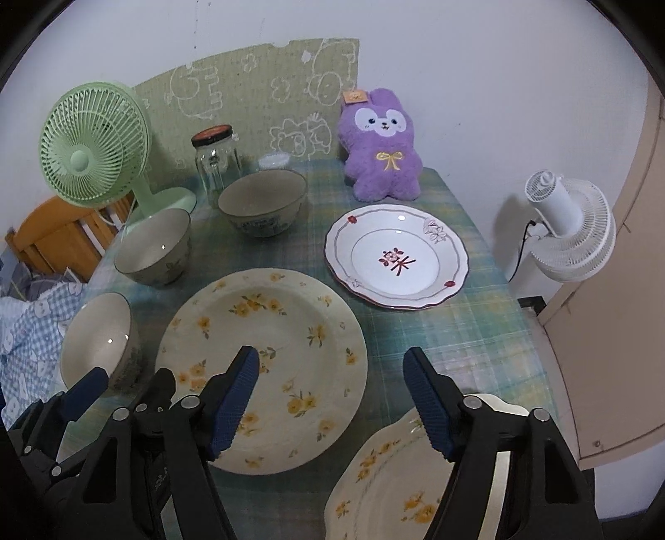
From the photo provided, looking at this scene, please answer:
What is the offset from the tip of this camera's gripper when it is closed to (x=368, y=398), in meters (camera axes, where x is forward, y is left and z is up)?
(0.088, -0.033, -0.068)

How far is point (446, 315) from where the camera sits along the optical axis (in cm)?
26.8

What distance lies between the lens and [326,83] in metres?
0.368

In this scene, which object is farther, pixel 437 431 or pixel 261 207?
pixel 261 207

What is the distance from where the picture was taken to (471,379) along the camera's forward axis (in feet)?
0.721

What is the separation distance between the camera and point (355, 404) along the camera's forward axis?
18.4 centimetres

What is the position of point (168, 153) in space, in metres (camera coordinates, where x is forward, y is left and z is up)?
(0.433, 0.362, 0.292)

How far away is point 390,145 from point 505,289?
10.91 inches

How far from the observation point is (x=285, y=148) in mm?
472

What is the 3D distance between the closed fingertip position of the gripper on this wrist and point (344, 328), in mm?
99

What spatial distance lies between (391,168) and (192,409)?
0.402m

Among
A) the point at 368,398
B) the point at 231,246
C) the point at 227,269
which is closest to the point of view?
the point at 368,398

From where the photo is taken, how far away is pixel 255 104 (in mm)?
388

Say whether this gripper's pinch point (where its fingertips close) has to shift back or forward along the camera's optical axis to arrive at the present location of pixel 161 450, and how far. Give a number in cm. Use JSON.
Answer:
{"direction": "back", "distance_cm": 6.8}

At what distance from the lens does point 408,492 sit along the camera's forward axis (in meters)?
0.147

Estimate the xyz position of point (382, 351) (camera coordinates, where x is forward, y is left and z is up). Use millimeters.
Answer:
(247, -52, -67)

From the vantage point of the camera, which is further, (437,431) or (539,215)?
(539,215)

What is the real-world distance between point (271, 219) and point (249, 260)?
7.0 cm

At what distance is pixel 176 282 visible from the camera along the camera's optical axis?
314 mm

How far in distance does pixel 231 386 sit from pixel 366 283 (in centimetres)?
21.9

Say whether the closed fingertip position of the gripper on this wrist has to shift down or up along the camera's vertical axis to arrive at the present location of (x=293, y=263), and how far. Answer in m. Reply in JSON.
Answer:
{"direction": "up", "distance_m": 0.064}

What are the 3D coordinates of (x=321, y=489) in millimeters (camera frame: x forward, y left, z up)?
(164, 8, -172)

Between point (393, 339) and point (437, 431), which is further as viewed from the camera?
point (393, 339)

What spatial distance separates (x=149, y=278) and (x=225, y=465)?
228mm

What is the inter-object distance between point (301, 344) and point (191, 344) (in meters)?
0.115

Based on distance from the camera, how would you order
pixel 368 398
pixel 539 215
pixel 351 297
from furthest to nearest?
pixel 539 215, pixel 351 297, pixel 368 398

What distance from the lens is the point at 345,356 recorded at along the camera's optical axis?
0.692 feet
